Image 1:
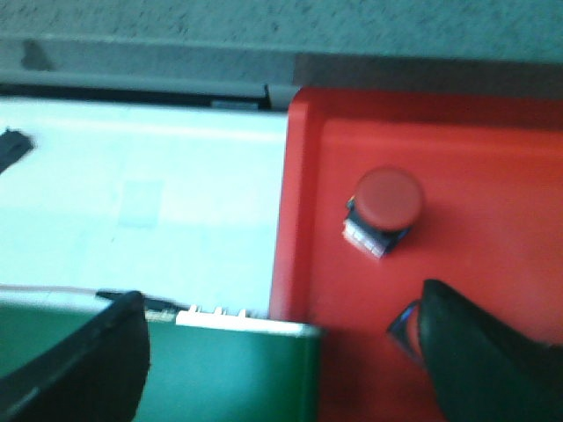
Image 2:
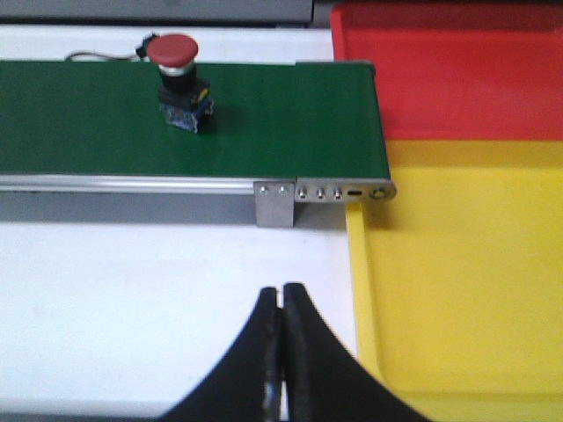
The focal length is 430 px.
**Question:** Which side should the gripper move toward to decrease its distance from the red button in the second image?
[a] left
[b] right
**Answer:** [a] left

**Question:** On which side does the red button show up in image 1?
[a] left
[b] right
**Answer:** [b] right

